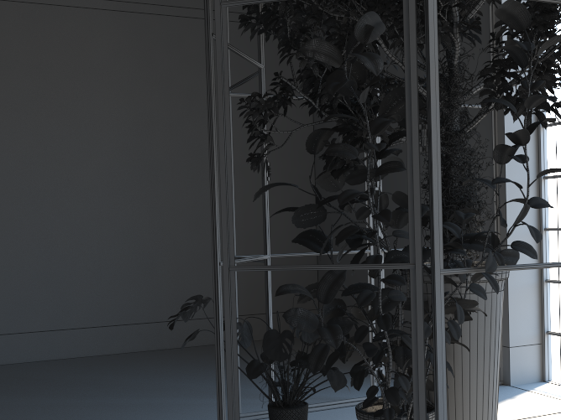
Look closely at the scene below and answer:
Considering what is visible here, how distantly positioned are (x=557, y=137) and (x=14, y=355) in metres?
5.70

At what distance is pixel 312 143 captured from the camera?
3.97 m

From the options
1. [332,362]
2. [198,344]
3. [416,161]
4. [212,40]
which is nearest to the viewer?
[416,161]

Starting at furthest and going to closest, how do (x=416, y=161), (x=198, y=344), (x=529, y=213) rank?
(x=198, y=344) → (x=529, y=213) → (x=416, y=161)

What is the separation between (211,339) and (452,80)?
5.39m

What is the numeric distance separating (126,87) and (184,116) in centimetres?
71

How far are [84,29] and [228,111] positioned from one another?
560 cm

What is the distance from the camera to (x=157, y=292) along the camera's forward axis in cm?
837

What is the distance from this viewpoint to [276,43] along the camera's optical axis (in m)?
9.05

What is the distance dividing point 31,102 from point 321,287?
581 centimetres

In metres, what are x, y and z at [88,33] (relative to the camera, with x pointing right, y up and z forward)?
(-2.07, 1.90, 8.19)

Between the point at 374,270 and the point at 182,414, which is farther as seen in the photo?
the point at 182,414

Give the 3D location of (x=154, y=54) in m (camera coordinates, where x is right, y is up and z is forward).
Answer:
(-1.40, 1.74, 8.46)

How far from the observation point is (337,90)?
108 inches

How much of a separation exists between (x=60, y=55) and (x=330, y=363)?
5.87 meters

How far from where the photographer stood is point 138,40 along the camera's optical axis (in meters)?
8.39

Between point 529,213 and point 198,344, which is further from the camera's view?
point 198,344

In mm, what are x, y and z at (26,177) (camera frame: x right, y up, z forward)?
(-2653, 338, 7878)

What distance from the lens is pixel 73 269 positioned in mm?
8026

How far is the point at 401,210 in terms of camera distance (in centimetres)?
365

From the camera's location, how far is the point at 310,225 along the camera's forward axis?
3.98 m

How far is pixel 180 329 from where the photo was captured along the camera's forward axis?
27.7 feet

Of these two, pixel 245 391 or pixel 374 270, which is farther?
pixel 245 391
